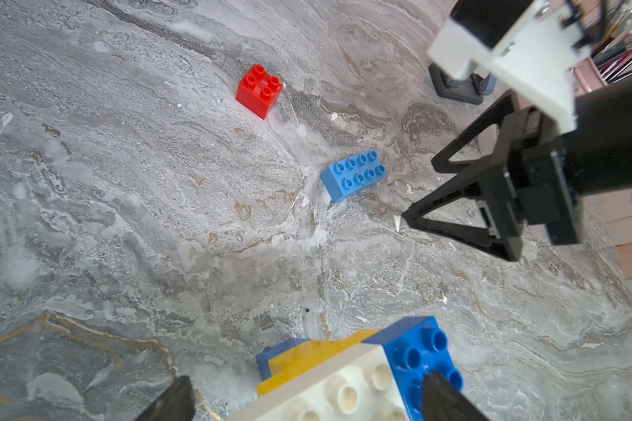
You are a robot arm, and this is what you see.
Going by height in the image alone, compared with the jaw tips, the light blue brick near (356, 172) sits higher.
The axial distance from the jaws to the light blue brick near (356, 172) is 19.7 cm.
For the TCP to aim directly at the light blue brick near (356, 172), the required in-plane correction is 4.7 cm right and 1.9 cm up.
